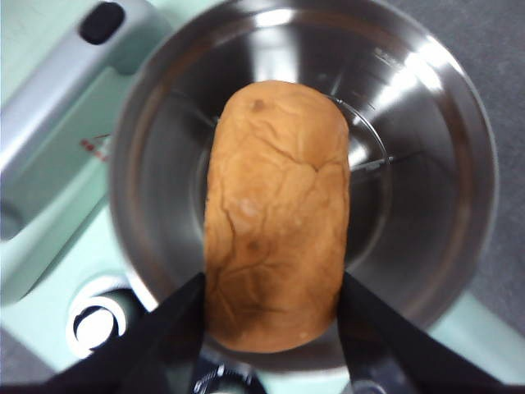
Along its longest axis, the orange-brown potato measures 8 cm.
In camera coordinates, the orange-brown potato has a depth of 10 cm.
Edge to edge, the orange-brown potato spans 4 cm.
